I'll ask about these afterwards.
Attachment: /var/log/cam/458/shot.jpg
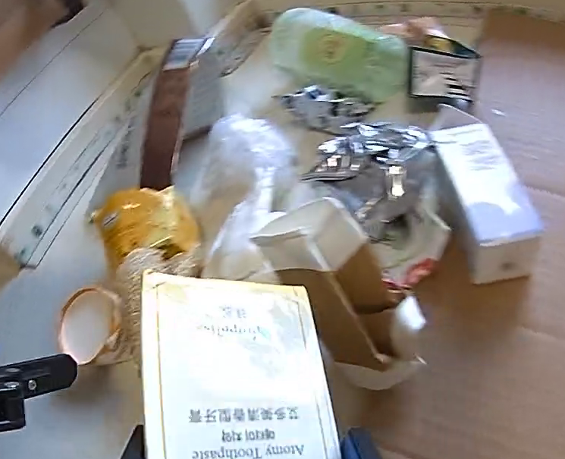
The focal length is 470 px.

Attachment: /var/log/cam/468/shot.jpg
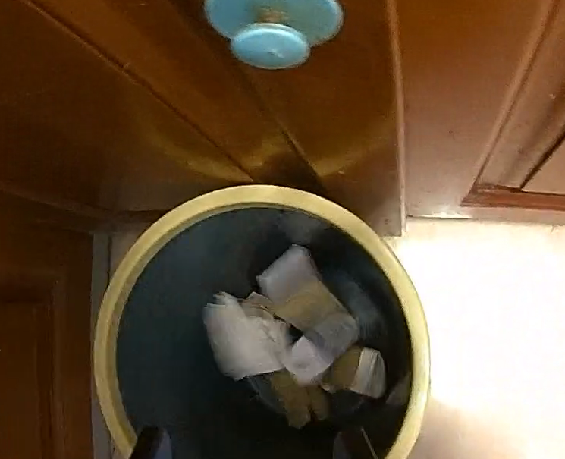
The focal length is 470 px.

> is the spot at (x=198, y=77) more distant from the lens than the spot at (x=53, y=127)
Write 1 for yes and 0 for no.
0
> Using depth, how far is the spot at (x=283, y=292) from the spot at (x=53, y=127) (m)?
0.283m
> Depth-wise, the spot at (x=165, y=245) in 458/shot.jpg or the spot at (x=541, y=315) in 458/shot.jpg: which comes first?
the spot at (x=541, y=315) in 458/shot.jpg
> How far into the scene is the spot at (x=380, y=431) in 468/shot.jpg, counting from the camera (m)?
0.326m
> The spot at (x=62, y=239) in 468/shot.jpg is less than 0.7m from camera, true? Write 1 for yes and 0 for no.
1
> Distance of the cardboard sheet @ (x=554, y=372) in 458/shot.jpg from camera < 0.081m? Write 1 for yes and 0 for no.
0
